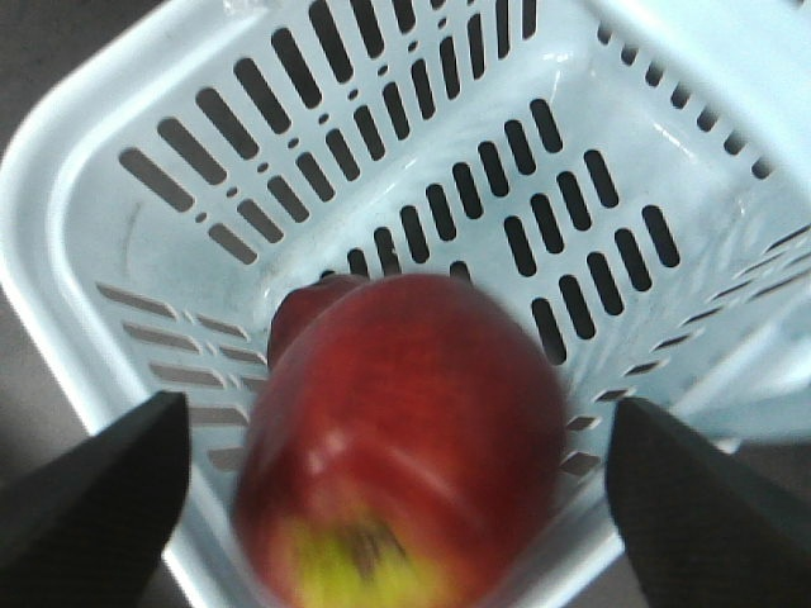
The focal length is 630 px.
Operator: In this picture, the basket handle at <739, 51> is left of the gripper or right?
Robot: Pretty sure it's right.
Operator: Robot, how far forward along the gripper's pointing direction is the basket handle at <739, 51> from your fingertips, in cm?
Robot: Roughly 4.0 cm.
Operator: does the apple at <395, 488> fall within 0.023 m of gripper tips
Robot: Yes.
